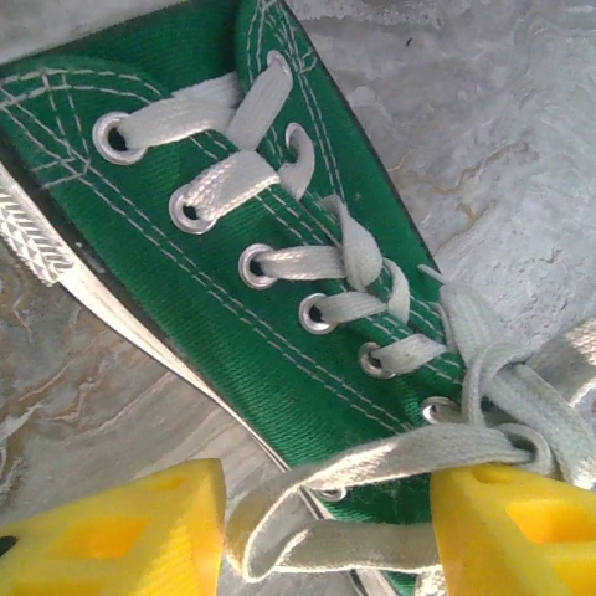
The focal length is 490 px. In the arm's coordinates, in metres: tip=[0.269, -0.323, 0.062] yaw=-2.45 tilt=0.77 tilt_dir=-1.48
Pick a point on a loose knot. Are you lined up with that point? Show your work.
Loose knot: at (509, 386)
Where the gripper would land if it went straight down: (323, 482)
Error right in the image ≈ 0.028 m
Error up in the image ≈ 0.018 m
Image right, in the arm's axes = (cos(yaw), sin(yaw)) = (cos(-2.45), sin(-2.45)) = (-0.770, -0.638)
Image up, in the arm's axes = (-sin(yaw), cos(yaw)) = (0.638, -0.770)
Move = error right · image right + error up · image up = 0.028 · (-0.770, -0.638) + 0.018 · (0.638, -0.770) = (-0.010, -0.032) m
New position = tip + move = (0.269, -0.323) + (-0.010, -0.032) = (0.259, -0.355) m
Length of the move = √((-0.010)² + (-0.032)²) = 0.034 m
Lined up (within 0.02 m)? 0.034 ≥ 0.02, so no
